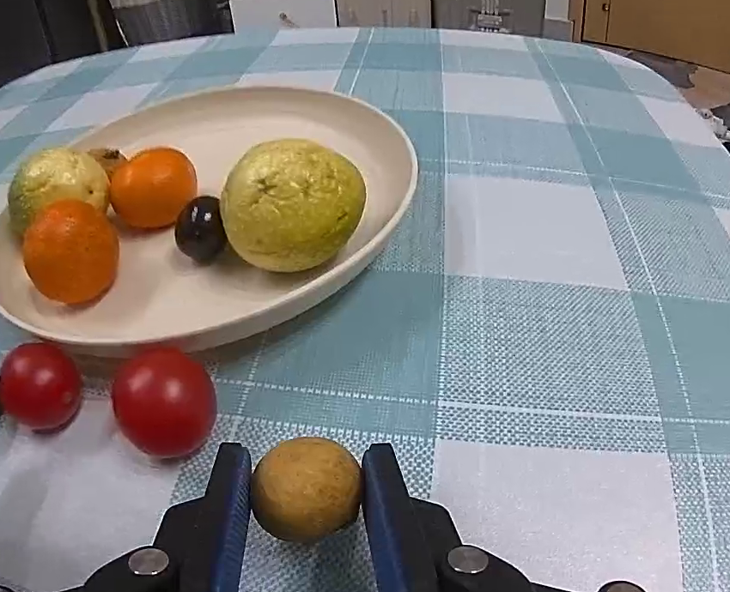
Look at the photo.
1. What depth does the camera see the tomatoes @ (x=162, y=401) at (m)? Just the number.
0.131
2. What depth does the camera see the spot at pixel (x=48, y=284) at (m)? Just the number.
0.174
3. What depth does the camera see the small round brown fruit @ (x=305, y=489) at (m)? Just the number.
0.107
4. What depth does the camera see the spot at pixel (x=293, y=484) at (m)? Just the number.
0.108
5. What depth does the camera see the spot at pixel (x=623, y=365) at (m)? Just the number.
0.166
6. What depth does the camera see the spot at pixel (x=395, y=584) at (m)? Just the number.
0.075
